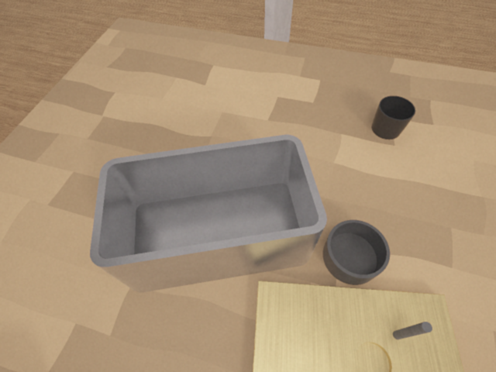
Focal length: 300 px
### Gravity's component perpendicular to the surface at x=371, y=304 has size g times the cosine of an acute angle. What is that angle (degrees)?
0

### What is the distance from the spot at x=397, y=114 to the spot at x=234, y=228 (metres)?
0.23

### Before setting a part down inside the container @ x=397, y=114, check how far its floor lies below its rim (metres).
0.03

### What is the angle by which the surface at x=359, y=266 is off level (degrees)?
0

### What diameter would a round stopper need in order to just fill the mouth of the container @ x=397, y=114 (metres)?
0.04

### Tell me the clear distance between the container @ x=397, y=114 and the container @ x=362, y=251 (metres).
0.12

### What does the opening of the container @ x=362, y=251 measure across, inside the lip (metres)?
0.04

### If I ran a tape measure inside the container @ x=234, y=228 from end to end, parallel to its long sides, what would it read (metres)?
0.15

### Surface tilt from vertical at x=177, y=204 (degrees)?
90

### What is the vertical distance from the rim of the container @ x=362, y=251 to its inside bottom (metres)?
0.02

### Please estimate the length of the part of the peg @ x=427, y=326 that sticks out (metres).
0.05

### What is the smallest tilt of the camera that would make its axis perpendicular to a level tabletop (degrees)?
32

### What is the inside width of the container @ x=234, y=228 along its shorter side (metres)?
0.08

